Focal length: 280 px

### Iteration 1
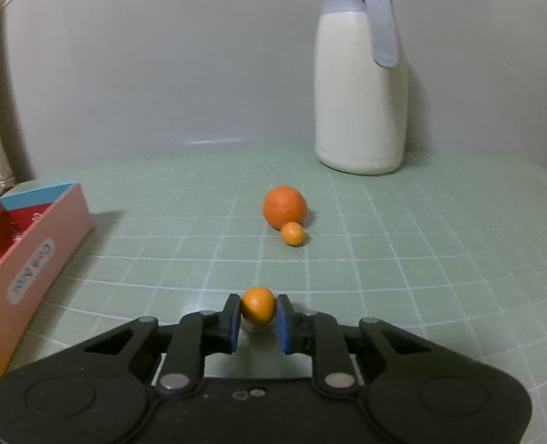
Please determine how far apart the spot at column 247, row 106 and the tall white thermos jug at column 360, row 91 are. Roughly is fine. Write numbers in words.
Twenty-two centimetres
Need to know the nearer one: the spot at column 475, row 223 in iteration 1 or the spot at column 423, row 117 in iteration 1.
The spot at column 475, row 223 in iteration 1
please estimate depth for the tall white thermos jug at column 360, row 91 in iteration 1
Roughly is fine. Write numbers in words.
Thirty centimetres

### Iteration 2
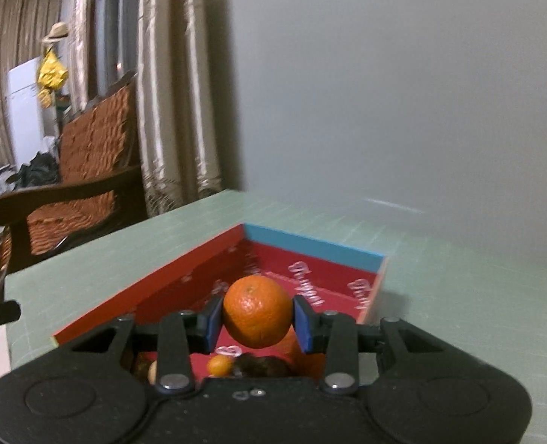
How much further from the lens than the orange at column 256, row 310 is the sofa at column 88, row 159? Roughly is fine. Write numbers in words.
Ninety-three centimetres
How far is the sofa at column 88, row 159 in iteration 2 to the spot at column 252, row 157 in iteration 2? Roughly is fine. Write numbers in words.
Eighty-seven centimetres
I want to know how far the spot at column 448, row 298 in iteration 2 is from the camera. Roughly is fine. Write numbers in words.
Twenty-seven centimetres
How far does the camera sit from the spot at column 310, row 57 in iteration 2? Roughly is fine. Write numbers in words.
Fifty centimetres
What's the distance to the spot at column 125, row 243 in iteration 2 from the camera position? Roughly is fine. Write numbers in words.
Forty-two centimetres
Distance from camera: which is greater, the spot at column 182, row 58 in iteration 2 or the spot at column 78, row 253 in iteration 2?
The spot at column 182, row 58 in iteration 2
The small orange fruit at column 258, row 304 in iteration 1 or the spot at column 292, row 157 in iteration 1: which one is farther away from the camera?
The spot at column 292, row 157 in iteration 1
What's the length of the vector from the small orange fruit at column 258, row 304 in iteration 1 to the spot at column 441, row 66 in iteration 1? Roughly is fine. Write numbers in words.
Fifty centimetres
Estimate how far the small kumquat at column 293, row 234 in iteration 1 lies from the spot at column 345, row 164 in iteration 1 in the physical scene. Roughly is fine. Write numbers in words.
Seventeen centimetres
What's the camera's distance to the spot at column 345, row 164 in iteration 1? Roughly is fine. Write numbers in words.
Thirty-five centimetres
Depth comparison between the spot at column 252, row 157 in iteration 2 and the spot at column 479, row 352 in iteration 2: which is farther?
The spot at column 252, row 157 in iteration 2
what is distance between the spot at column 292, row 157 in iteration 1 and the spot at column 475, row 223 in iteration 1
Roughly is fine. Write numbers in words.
Twenty-eight centimetres
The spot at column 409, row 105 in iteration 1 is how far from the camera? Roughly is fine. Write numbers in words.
Forty-one centimetres
